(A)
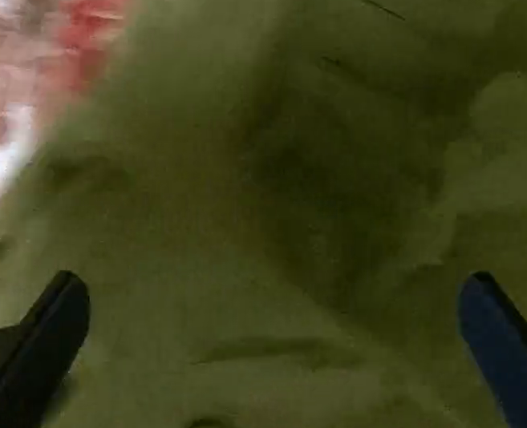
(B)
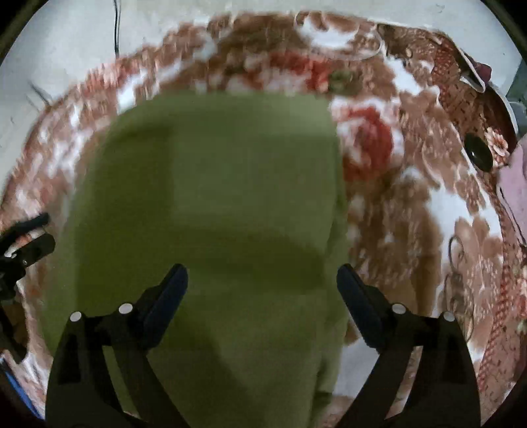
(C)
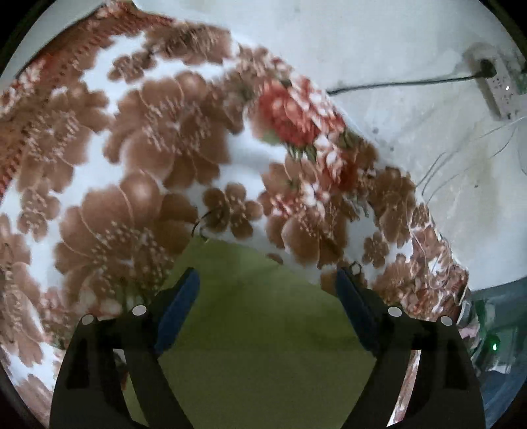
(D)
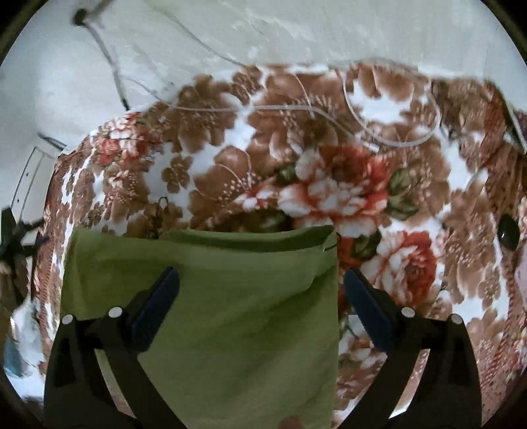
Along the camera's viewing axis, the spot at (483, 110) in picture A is 5.4 in out.
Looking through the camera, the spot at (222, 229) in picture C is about 10.4 in away.
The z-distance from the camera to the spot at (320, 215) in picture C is 13.5 in.
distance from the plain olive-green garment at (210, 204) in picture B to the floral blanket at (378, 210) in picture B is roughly 6.9 in
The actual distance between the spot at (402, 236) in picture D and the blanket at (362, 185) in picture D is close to 3.9 in.
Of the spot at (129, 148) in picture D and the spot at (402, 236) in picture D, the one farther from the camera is the spot at (129, 148) in picture D.
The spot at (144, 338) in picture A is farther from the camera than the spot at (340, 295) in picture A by 1.5 in.
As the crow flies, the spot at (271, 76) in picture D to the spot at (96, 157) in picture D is 23.9 in.
